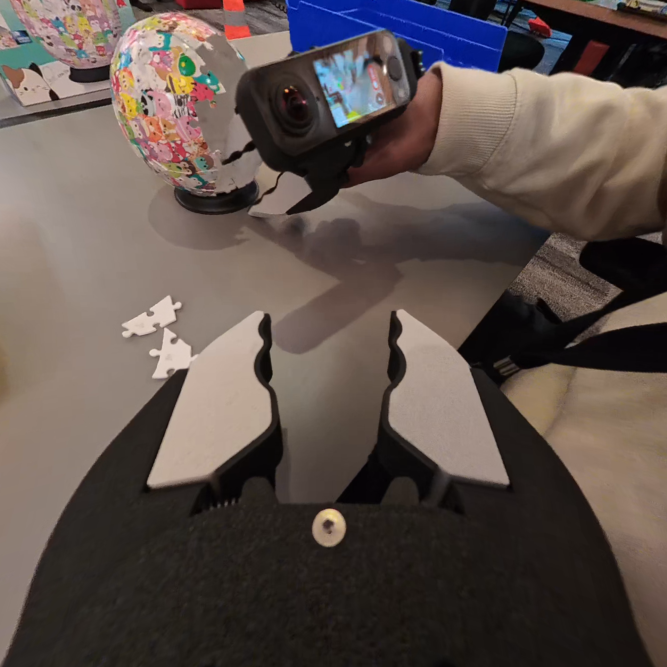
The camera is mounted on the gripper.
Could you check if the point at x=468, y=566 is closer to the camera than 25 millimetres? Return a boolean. False
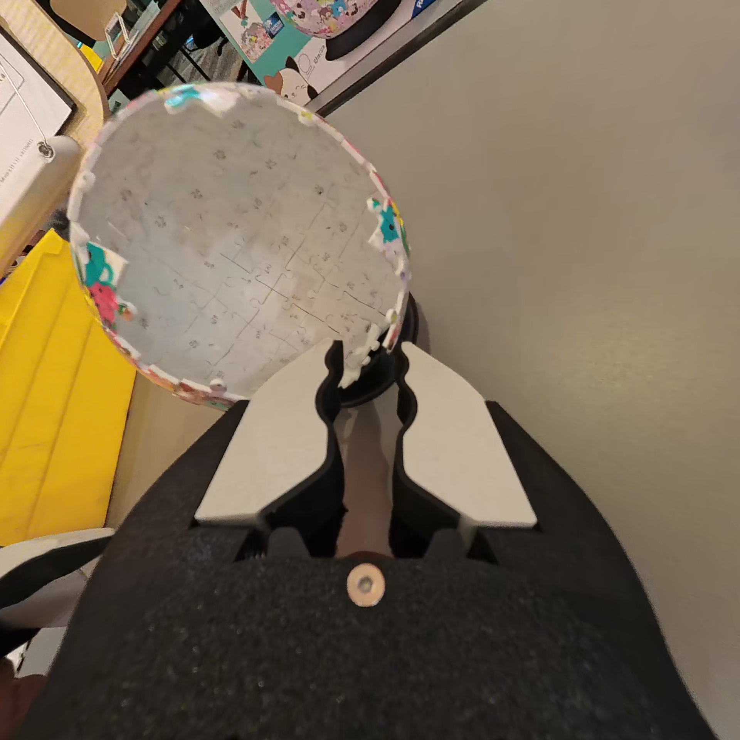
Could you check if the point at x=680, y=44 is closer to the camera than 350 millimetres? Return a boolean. True
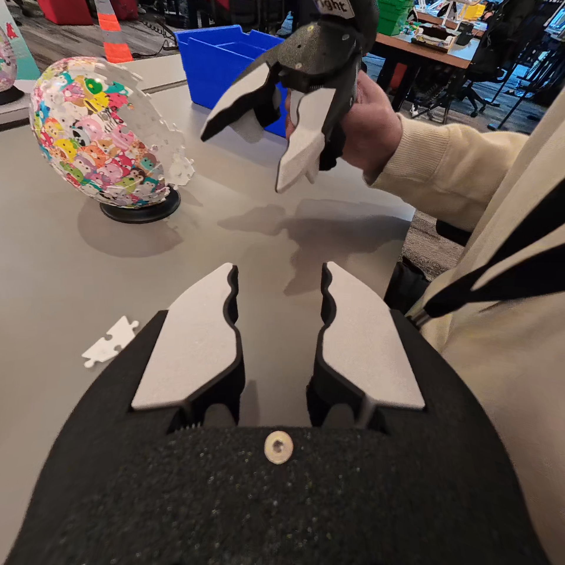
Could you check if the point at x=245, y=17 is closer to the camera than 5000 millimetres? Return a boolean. True
